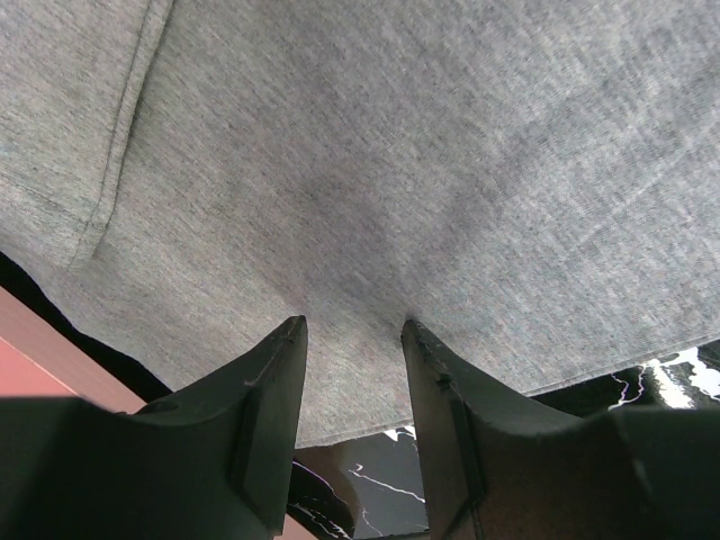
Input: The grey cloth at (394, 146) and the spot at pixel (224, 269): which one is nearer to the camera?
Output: The grey cloth at (394, 146).
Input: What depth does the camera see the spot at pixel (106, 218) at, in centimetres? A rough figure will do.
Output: Approx. 16 centimetres.
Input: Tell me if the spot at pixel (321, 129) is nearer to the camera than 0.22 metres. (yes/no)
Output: Yes.
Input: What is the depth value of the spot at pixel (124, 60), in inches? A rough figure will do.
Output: Approx. 5 inches.
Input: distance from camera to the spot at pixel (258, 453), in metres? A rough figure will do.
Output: Approx. 0.09 metres.
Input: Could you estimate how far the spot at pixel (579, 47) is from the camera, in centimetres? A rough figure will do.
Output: Approx. 9 centimetres.
